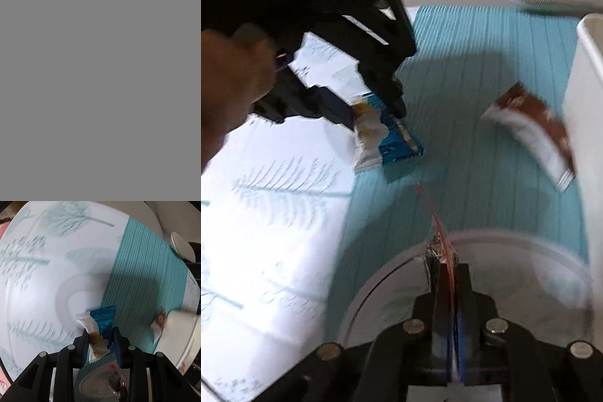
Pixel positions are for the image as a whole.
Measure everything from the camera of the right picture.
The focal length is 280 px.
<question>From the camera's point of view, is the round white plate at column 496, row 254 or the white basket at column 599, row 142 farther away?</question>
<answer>The round white plate</answer>
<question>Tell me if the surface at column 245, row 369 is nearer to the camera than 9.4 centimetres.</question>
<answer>No</answer>
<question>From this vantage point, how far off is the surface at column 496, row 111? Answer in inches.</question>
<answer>7.5 inches</answer>
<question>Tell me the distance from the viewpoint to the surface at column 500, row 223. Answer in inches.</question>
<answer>7.1 inches</answer>
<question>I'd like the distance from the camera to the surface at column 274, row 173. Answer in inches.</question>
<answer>9.8 inches</answer>
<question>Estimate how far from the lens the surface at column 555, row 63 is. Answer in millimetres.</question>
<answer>226 millimetres</answer>
